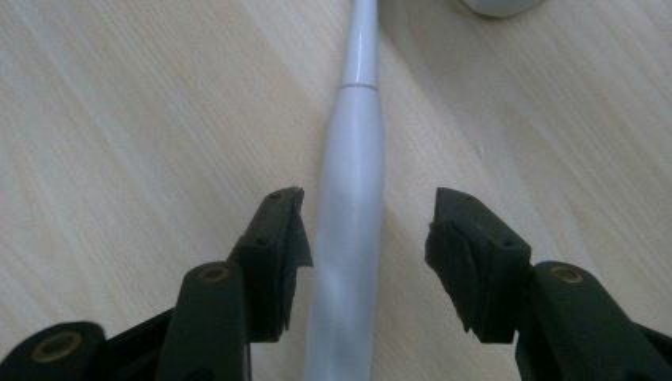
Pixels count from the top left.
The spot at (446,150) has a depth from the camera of 0.15 m.
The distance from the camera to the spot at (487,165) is 0.15 m.
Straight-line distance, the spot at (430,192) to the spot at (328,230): 0.05 m.
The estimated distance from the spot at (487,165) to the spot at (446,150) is 0.02 m.
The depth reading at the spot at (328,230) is 0.13 m.
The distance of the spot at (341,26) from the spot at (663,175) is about 0.15 m.
